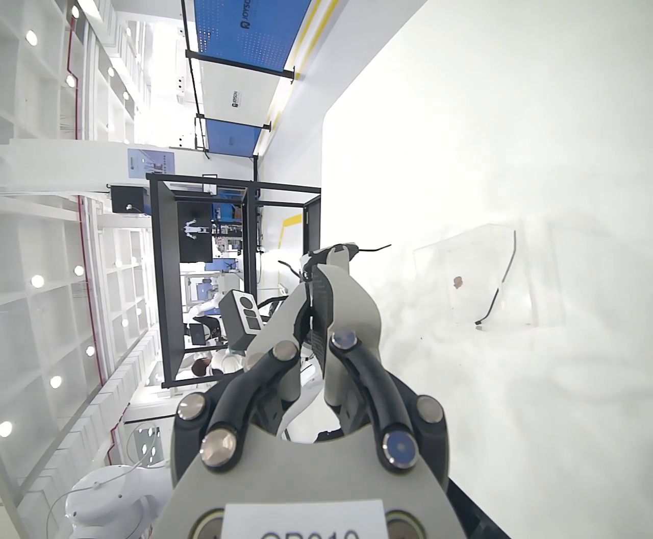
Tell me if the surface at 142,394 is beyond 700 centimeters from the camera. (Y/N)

N

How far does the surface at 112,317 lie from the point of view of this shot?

175 inches.

